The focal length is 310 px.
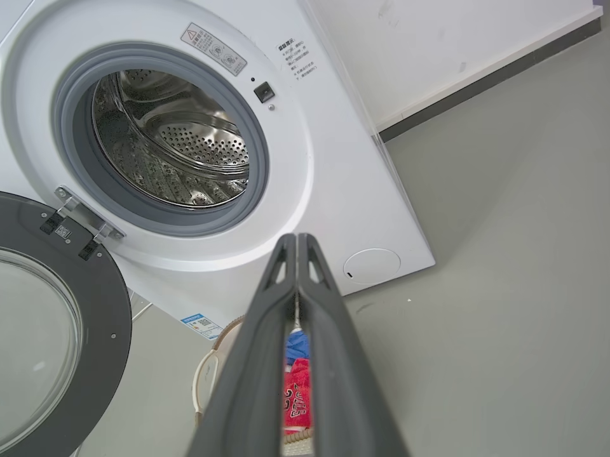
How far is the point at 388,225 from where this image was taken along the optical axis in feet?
1.865

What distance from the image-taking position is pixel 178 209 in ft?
2.116

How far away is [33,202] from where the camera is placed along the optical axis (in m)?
0.498

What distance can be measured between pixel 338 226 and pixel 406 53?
2.147 ft

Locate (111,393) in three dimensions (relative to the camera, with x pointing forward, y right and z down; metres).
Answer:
(0.541, -0.348, 0.297)

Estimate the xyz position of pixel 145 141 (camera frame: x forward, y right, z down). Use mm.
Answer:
(861, -451, -248)

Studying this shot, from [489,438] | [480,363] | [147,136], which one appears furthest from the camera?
[147,136]

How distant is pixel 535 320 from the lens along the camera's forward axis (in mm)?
509

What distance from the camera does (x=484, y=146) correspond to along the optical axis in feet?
2.719

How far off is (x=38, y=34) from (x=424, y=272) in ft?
2.466

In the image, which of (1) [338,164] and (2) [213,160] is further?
(2) [213,160]

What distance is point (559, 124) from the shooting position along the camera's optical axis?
0.742m

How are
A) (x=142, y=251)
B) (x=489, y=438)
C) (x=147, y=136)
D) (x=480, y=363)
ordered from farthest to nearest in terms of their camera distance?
(x=147, y=136) > (x=142, y=251) > (x=480, y=363) > (x=489, y=438)

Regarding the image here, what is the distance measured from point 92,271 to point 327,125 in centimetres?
48.0

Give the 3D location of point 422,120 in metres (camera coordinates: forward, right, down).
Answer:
(1.041, 0.386, -0.357)

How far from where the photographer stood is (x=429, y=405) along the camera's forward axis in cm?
51.1

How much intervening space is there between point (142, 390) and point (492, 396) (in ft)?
3.040

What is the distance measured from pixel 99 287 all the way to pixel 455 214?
0.756 metres

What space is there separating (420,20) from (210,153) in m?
0.693

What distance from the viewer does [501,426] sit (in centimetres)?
44.4

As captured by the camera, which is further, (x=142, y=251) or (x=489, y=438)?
(x=142, y=251)

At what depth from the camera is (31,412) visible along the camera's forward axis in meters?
0.454

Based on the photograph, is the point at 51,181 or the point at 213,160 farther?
the point at 213,160
